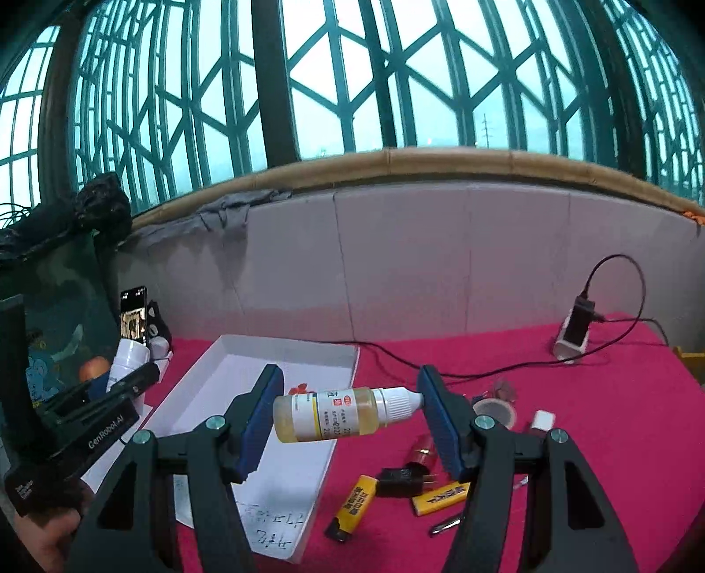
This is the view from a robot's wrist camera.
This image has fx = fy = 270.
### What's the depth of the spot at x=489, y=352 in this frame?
390 millimetres.

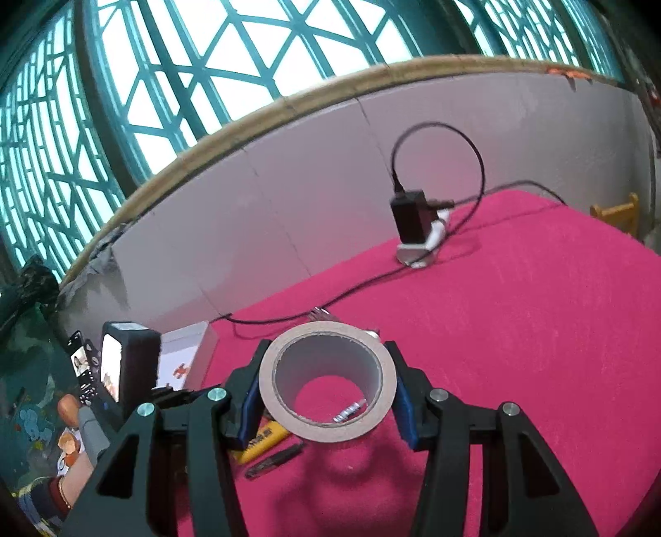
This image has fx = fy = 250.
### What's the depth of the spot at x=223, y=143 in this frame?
361 millimetres.

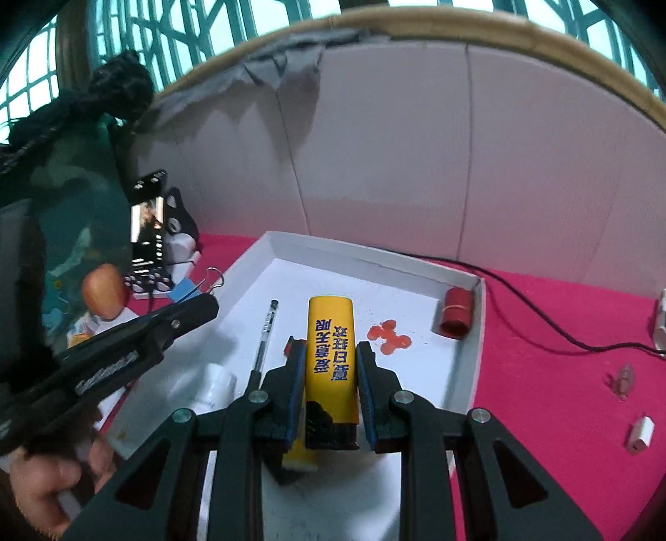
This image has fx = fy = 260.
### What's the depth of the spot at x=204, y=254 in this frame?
378 millimetres.

